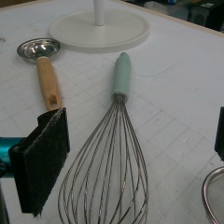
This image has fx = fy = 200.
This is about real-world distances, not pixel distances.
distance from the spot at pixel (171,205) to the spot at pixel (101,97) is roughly 15.5cm
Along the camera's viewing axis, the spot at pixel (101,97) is 26.9cm out.
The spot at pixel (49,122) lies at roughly 8.4cm from the camera.
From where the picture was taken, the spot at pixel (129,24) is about 42.1cm away.
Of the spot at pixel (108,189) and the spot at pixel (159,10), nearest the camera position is the spot at pixel (108,189).
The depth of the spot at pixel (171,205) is 16.6cm.
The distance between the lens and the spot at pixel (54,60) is 34.4cm.
